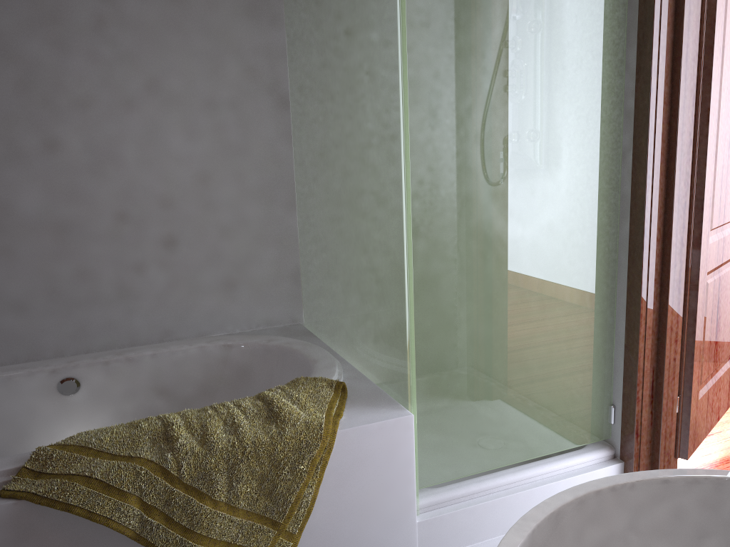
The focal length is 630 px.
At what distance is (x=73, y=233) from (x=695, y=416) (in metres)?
2.22

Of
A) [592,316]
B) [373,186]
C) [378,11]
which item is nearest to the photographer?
[378,11]

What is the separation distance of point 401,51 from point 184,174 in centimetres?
114

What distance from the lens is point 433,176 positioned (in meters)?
1.68

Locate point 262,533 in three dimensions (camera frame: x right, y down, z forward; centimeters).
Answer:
(-25, 64, 155)

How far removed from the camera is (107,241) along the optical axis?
232 centimetres

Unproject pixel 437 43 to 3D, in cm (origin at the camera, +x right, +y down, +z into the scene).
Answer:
(19, -59, 162)

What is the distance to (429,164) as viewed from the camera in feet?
5.49

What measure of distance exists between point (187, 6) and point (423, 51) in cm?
112

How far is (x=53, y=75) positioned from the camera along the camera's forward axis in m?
2.16

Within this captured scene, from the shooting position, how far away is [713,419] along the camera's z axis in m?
2.24

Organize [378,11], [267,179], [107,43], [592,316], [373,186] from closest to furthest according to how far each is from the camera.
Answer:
[378,11] < [373,186] < [592,316] < [107,43] < [267,179]

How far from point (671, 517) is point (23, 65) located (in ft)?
7.55

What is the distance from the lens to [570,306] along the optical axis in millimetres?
1938

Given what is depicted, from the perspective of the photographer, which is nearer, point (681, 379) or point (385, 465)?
point (385, 465)

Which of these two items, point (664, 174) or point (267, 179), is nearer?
point (664, 174)

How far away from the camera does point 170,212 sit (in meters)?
2.39

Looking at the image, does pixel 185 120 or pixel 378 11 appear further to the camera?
pixel 185 120

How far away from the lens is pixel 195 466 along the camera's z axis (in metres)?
1.47

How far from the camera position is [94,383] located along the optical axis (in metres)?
2.19

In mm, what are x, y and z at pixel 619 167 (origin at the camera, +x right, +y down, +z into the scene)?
(772, -324, 1921)

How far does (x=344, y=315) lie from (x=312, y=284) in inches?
13.9

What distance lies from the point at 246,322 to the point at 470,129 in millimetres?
1299
